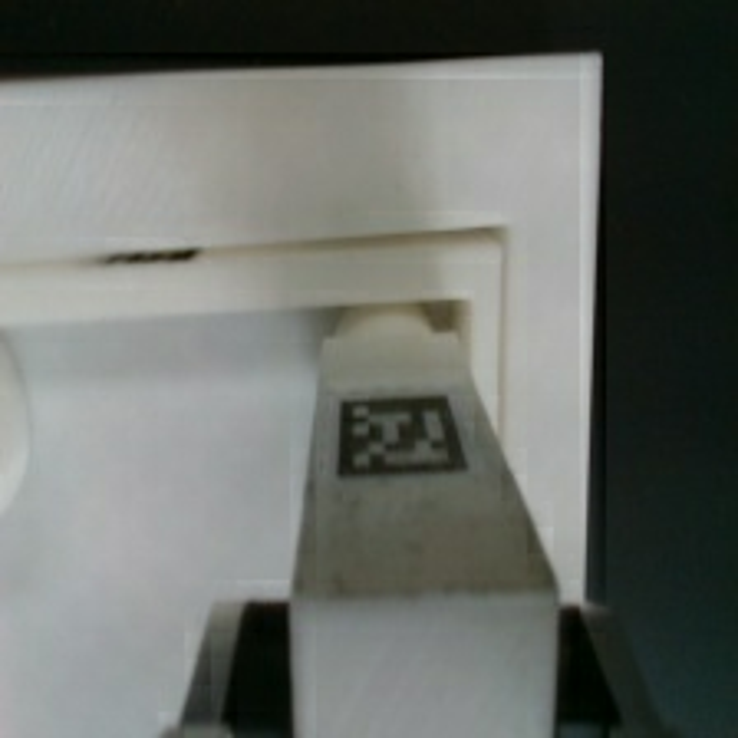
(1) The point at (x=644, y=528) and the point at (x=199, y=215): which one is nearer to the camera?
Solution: point at (x=199, y=215)
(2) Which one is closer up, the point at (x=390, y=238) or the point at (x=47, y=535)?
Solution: point at (x=390, y=238)
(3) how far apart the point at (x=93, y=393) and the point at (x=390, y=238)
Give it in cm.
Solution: 8.7
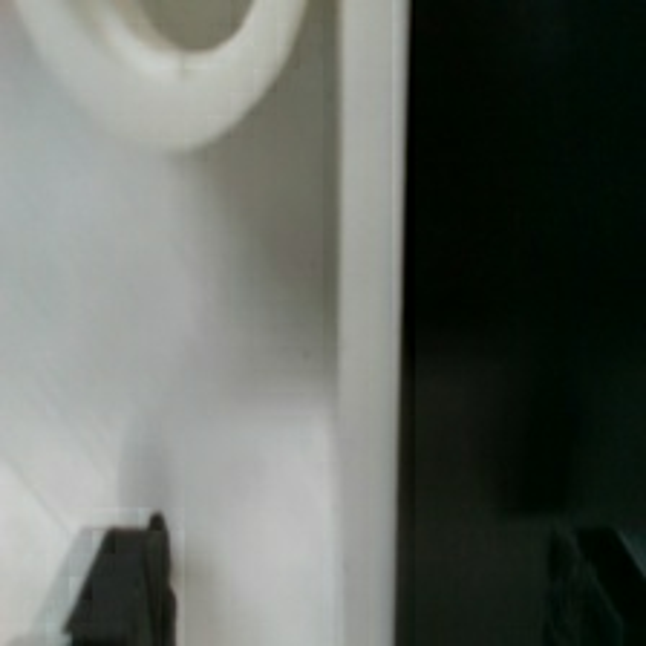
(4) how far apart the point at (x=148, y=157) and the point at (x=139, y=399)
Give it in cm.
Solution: 2.6
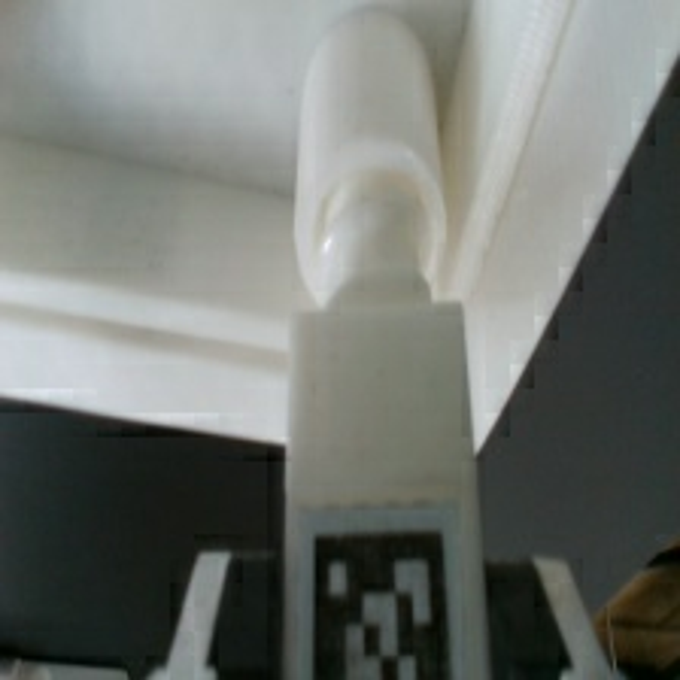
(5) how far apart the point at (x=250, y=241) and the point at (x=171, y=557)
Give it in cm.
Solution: 16.6
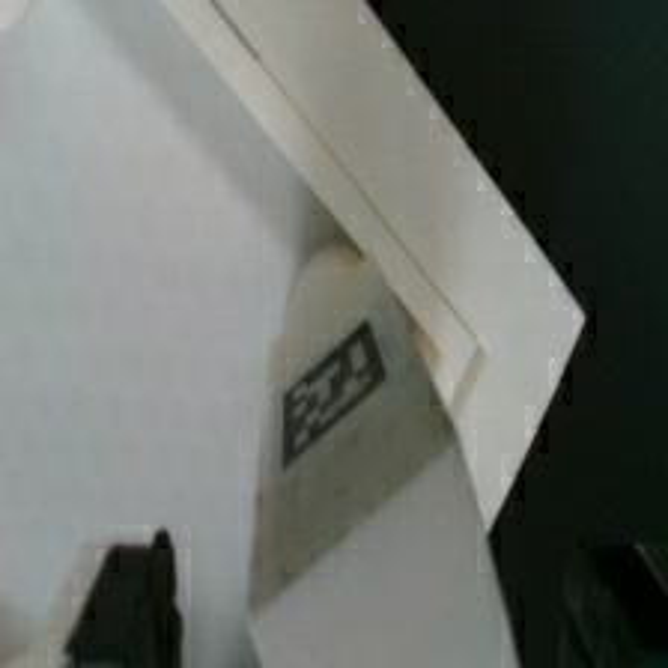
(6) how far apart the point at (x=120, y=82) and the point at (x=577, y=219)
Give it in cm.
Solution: 14.1
